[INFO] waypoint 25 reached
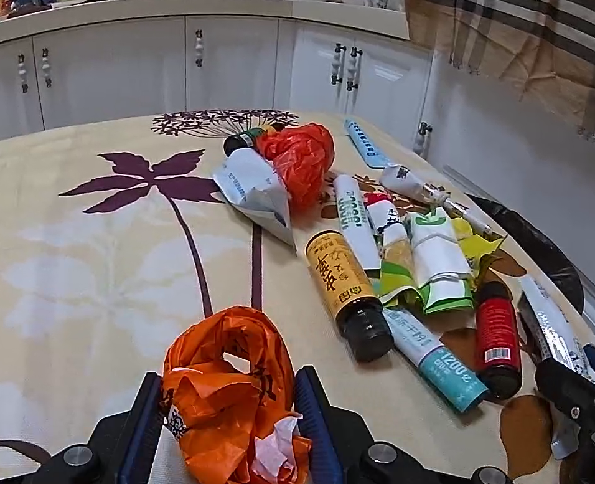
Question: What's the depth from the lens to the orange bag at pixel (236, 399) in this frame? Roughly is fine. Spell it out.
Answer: Nine centimetres

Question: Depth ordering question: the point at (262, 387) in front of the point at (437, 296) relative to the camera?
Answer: Yes

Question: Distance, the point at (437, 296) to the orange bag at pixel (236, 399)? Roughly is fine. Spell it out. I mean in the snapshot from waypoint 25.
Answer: Thirteen centimetres

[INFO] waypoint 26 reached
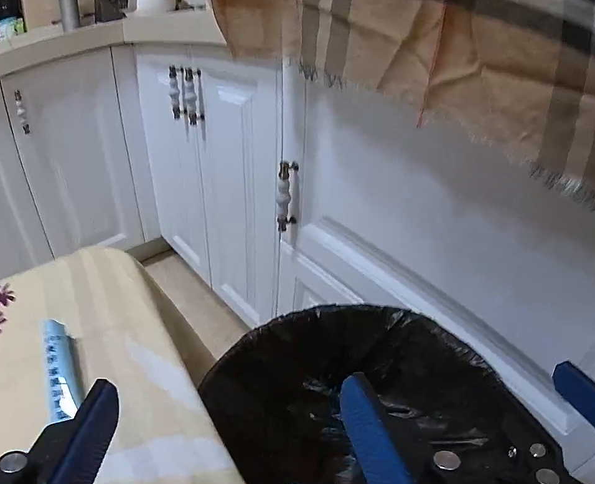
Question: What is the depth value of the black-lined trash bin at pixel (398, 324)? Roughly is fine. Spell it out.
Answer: Thirty-four centimetres

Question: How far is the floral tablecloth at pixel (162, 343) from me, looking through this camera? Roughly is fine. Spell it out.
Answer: Twenty centimetres

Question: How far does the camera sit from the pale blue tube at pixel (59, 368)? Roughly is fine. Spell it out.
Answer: Seventeen centimetres

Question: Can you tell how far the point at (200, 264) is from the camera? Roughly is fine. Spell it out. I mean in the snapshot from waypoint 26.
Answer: One hundred one centimetres

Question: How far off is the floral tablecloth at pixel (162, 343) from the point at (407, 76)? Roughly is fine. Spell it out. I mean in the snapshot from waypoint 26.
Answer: Twenty-eight centimetres

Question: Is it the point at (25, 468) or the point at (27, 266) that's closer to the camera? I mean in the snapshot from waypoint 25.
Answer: The point at (25, 468)

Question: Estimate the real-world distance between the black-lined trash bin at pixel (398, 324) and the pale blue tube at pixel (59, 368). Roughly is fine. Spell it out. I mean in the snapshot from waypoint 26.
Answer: Twenty-nine centimetres

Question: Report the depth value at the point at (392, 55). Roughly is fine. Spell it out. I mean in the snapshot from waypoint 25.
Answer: Eighty centimetres

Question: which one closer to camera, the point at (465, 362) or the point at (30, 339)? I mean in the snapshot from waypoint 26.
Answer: The point at (30, 339)

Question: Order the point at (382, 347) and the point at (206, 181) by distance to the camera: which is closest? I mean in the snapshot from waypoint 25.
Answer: The point at (382, 347)

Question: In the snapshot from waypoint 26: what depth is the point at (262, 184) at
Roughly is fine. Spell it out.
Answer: Sixty-four centimetres

